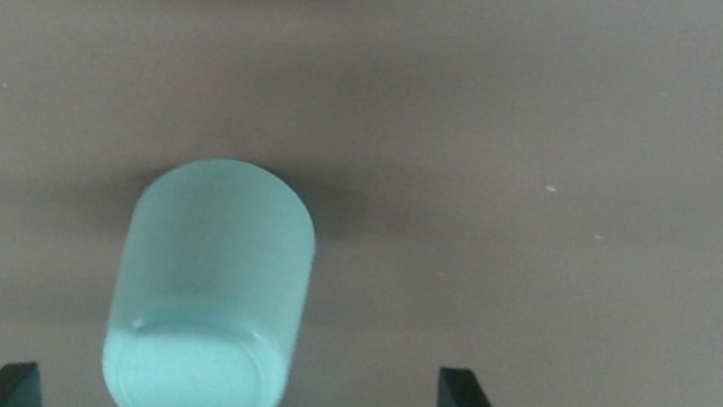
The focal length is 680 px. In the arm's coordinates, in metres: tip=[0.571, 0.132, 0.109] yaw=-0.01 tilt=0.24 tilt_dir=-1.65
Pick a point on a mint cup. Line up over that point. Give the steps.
Mint cup: pixel (219, 244)
Where the gripper would land: (256, 283)
Offset right in the picture ≈ -0.013 m
Offset up in the picture ≈ 0.005 m
Picture right, in the arm's axes = (cos(yaw), sin(yaw)) = (cos(-0.01), sin(-0.01)) = (1.000, -0.010)
Picture up, in the arm's axes = (-sin(yaw), cos(yaw)) = (0.010, 1.000)
Move = offset right × picture right + offset up × picture up = -0.013 × (1.000, -0.010) + 0.005 × (0.010, 1.000) = (-0.013, 0.005) m
Goal = tip + move = (0.571, 0.132) + (-0.013, 0.005) = (0.558, 0.137) m
Length of the move = √((-0.013)² + 0.005²) = 0.014 m
Already lined up (within 0.02 m)? 0.014 < 0.02, so yes
